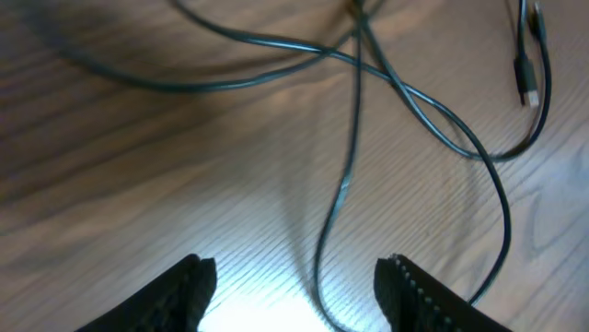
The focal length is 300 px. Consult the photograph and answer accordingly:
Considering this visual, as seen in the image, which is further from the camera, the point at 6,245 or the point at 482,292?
the point at 482,292

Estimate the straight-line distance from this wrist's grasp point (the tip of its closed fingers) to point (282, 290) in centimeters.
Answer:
9.5

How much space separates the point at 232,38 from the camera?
175 mm

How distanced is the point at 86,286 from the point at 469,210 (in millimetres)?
257

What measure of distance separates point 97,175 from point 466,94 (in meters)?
0.259

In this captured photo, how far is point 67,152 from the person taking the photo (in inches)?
5.71

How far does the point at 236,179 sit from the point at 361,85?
105 mm

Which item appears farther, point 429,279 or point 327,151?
point 327,151

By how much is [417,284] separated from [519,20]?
29.6 cm

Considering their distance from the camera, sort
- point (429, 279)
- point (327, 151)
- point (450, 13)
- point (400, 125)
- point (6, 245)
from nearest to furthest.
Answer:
point (429, 279)
point (6, 245)
point (327, 151)
point (400, 125)
point (450, 13)

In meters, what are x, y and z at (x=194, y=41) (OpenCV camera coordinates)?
(-0.058, -0.070, 0.167)

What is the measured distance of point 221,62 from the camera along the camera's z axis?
0.564 feet

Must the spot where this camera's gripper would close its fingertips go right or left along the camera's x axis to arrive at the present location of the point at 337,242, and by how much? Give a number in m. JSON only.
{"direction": "right", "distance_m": 0.027}

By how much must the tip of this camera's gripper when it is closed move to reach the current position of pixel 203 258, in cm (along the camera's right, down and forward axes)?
(-5.1, 1.7, 7.0)

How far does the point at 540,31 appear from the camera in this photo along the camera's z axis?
0.880ft

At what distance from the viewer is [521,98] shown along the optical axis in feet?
0.851

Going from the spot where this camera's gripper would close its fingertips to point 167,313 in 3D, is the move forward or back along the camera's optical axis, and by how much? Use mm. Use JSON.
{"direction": "back", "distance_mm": 26}

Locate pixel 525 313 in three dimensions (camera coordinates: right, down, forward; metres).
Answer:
(0.195, 0.125, 0.253)

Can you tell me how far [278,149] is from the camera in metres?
0.182

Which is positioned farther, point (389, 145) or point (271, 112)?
point (389, 145)

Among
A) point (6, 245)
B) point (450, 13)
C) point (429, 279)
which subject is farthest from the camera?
point (450, 13)

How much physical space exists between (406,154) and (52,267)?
0.216m

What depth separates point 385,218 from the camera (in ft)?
0.679

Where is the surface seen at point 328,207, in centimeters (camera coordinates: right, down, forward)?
(2.0, 2.6, 19.2)

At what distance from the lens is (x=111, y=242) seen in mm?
150

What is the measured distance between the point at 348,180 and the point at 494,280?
0.520 ft

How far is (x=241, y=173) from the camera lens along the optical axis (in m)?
0.174
